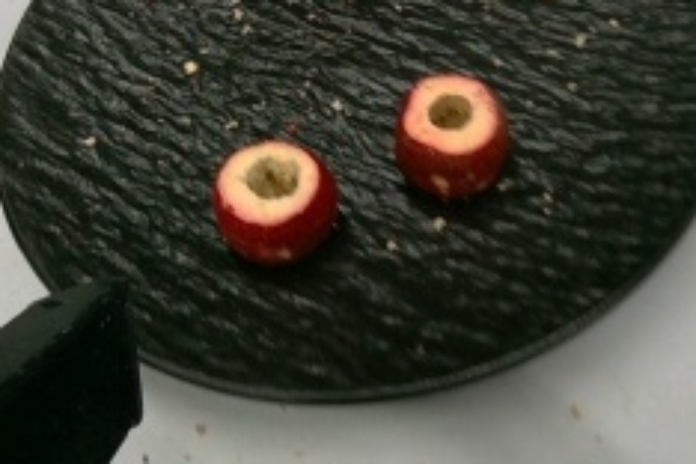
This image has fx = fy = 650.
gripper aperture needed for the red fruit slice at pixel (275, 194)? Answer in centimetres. It measures about 2.9 centimetres.
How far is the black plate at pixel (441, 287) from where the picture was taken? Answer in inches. Its depth is about 6.1 inches.
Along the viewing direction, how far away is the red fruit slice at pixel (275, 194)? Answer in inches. Estimated at 6.3 inches.
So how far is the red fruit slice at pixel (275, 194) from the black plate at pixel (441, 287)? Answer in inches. Approximately 1.8 inches.
